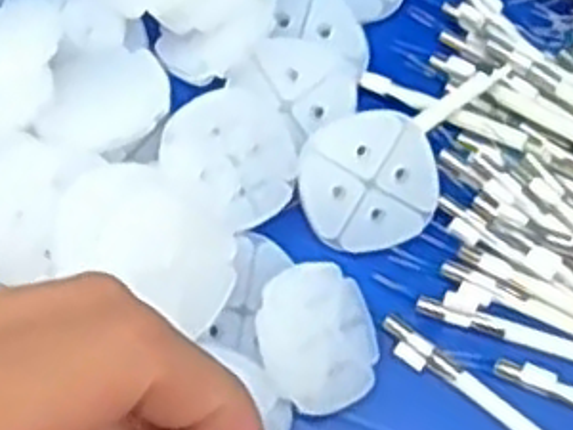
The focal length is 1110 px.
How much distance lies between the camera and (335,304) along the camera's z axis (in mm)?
277

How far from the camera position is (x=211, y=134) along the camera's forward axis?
279 mm

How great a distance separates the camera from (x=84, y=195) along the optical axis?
0.829 ft

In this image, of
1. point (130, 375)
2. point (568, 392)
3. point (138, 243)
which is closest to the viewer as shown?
point (130, 375)

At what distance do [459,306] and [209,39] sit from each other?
9.5 cm

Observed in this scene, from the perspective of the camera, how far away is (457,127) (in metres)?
0.297

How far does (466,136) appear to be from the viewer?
0.298 meters

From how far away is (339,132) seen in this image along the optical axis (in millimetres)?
285

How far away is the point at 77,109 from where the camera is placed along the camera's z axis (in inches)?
10.89

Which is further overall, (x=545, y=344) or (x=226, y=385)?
(x=545, y=344)

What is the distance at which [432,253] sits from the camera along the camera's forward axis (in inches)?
11.55

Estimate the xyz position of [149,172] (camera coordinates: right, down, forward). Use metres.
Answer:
(-0.033, -0.010, 0.270)

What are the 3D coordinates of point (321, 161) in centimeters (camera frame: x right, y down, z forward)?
(0.9, -1.4, 28.5)

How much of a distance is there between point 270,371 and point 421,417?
0.045m

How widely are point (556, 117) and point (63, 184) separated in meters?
0.129

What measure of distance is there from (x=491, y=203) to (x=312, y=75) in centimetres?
5.8

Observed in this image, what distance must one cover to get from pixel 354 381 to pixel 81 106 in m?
0.096

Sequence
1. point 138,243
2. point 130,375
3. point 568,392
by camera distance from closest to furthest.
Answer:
1. point 130,375
2. point 138,243
3. point 568,392

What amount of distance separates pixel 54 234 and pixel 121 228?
0.015 m

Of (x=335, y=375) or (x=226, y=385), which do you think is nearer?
(x=226, y=385)

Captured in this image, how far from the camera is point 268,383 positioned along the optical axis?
0.264m

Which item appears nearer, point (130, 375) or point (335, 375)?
point (130, 375)

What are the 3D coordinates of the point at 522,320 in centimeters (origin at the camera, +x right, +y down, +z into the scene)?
(6.0, 2.6, 28.9)
